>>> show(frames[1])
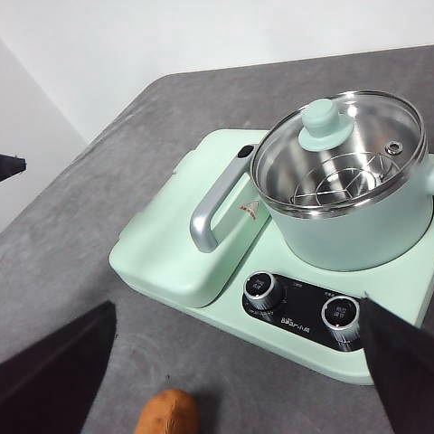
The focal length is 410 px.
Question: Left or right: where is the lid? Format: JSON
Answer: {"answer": "right"}

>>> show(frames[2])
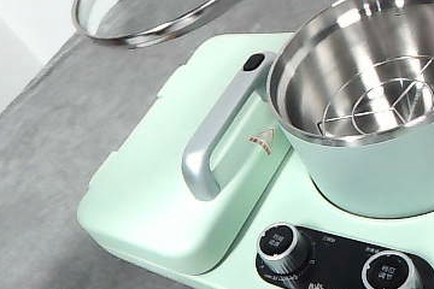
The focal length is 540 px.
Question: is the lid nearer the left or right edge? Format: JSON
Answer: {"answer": "left"}

